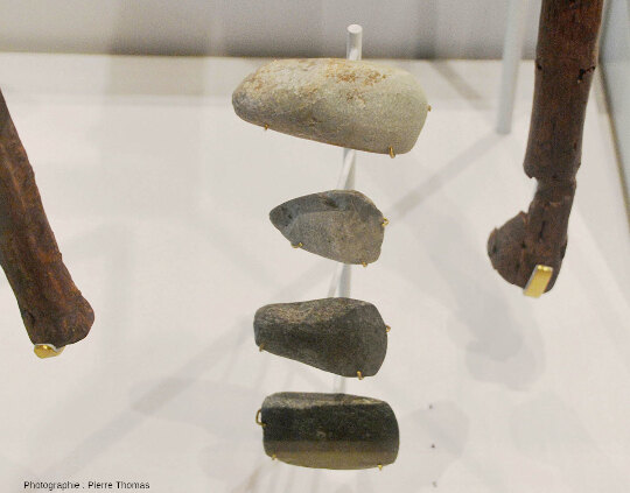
**Width of the polished stone tool at 335,103 please. Round it. Don't use digits.**
five centimetres

**Can you estimate how wide the white metal rod at 345,182 actually is? Round it. Don't use digits.**
one centimetre

**How far is the polished stone tool at 335,103 from where the picture was taken? Round it. Don't use digits.**
eighty-four centimetres

**How far is it from the polished stone tool at 335,103 over to the white metal rod at 345,182? Round it. Don't use digits.**
fourteen centimetres

